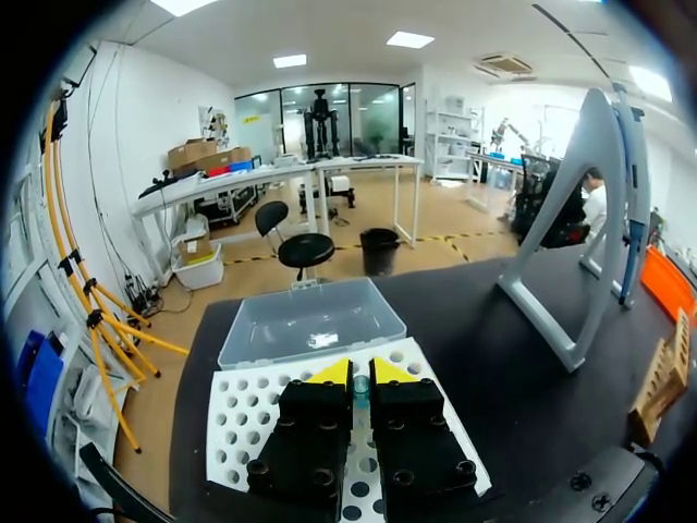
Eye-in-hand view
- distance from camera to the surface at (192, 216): 2.1 m
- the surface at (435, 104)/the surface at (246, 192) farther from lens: the surface at (435, 104)
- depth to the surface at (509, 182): 3.6 m
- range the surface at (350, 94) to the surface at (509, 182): 4.0 m
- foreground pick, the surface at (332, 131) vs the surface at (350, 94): the surface at (332, 131)
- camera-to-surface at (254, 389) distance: 0.1 m
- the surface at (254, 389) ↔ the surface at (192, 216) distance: 2.8 m
